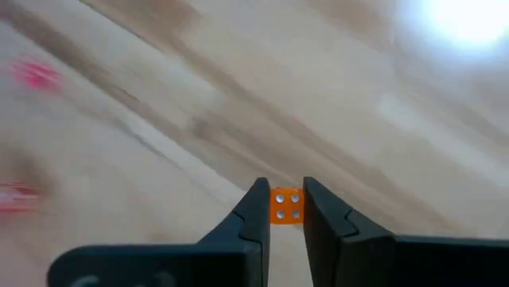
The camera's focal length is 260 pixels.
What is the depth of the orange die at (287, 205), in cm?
9.8
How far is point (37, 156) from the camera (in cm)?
16.3
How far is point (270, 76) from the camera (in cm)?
17.9
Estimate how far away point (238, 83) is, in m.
0.178
